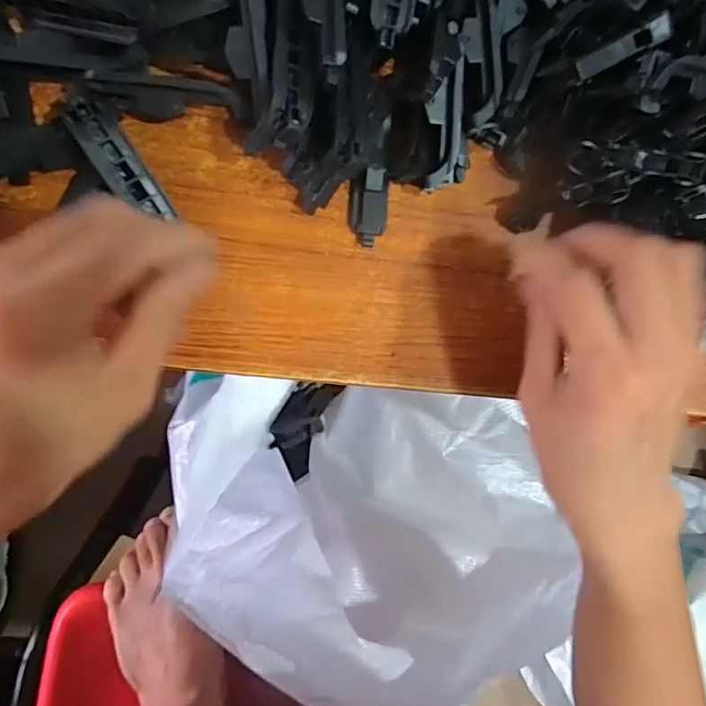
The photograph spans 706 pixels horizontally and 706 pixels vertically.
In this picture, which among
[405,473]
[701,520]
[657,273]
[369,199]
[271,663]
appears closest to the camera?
[657,273]

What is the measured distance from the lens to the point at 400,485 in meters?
0.53

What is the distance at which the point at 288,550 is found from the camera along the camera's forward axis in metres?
0.41

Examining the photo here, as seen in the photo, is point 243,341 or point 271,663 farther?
point 271,663

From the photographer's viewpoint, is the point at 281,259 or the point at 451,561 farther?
the point at 451,561

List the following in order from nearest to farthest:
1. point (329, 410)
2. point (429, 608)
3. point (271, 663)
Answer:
point (271, 663) < point (429, 608) < point (329, 410)

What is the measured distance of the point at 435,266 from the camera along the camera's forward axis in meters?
0.27

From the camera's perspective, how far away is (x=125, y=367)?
7.12 inches

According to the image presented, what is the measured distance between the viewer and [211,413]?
0.35m

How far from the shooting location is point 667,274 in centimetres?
19.1

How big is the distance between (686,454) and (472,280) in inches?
35.20

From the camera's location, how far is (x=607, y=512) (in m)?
0.21

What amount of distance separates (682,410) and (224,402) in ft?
0.84

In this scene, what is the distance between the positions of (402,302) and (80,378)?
15.1 cm

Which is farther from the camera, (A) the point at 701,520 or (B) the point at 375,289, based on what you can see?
(A) the point at 701,520

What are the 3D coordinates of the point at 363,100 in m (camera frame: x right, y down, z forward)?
(0.005, -0.115, 0.234)

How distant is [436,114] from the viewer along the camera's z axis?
245 millimetres

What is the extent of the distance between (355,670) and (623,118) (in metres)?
0.36

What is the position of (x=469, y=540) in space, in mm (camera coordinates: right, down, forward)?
(108, 172, 500)

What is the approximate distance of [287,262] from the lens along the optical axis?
263mm

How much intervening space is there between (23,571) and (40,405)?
578 mm

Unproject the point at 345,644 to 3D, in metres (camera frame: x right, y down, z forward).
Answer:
(-0.004, 0.189, 0.364)

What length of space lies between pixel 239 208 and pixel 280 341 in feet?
0.22
